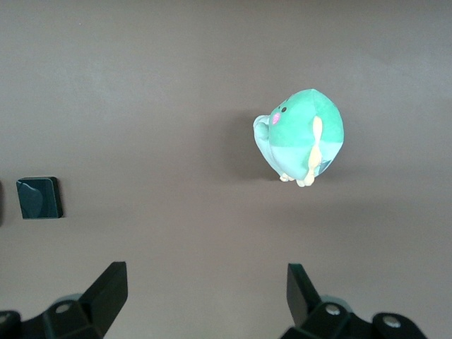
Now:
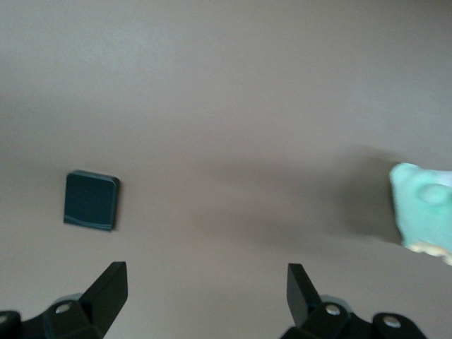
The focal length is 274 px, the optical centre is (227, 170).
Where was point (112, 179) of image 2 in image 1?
[50, 178]
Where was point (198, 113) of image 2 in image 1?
[98, 115]
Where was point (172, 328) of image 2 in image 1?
[127, 286]
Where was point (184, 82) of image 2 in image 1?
[82, 95]
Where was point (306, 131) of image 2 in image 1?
[180, 109]
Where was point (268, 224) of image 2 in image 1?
[174, 186]
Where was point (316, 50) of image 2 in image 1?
[168, 48]
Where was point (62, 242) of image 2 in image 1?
[27, 235]
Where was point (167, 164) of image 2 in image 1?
[87, 158]
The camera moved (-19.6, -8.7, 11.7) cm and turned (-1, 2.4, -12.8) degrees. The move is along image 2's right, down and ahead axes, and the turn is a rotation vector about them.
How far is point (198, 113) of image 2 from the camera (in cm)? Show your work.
Match in image 1: (98, 115)
Lens distortion: small
Corrected for the turn = (98, 115) rotated by (1, -2.4, 12.8) degrees = (100, 80)
Parallax in x = 100 - 198 = -98 px
Pixels from centre = 100 - 227 = -127 px
Depth = (focal length * move right - pixels from centre * move ahead) / parallax = (274 * (-19.6) - (-127) * 11.7) / (-98) = (-5370.4 - (-1485.9)) / (-98) = -3884.5 / (-98) = 39.6 cm
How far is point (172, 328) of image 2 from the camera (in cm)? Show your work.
Match in image 1: (127, 286)
Lens distortion: small
Corrected for the turn = (127, 286) rotated by (1, -2.4, 12.8) degrees = (91, 256)
Parallax in x = 91 - 172 = -81 px
Pixels from centre = 91 - 227 = -136 px
Depth = (focal length * move right - pixels from centre * move ahead) / parallax = (274 * (-19.6) - (-136) * 11.7) / (-81) = (-5370.4 - (-1591.2)) / (-81) = -3779.2 / (-81) = 46.7 cm
